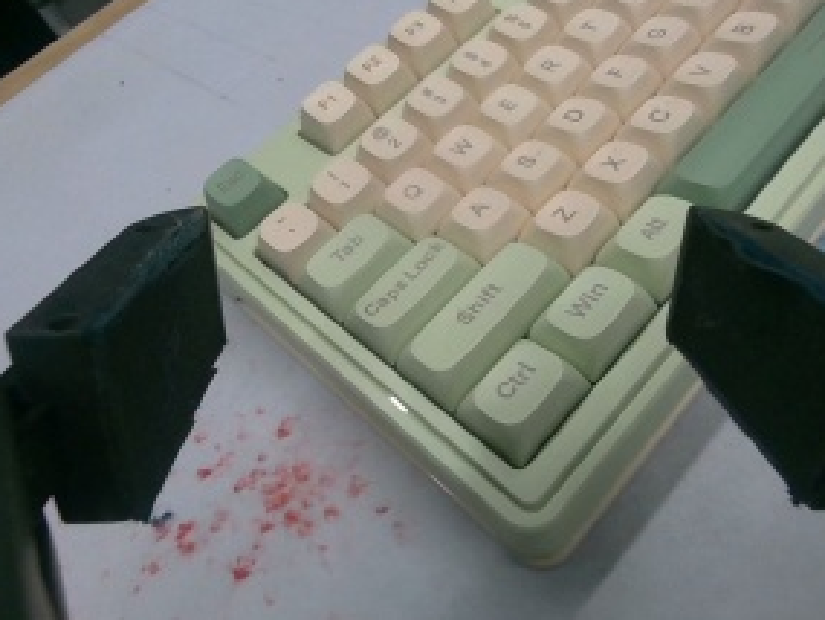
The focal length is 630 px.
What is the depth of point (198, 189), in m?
0.249
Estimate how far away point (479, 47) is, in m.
0.186
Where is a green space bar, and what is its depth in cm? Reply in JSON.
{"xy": [736, 157], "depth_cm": 14.3}
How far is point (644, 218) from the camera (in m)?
0.140
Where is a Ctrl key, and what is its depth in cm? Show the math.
Pixel: (519, 407)
Edges: (488, 441), (558, 357)
Apparent size = sqrt((558 - 488)**2 + (441 - 357)**2) = 109 px
Real size ~ 2.2 cm
Depth = focal length * real size / apparent size = 630 * 2.2 / 109 = 12.7 cm
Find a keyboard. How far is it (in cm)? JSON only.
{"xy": [615, 82], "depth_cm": 16.6}
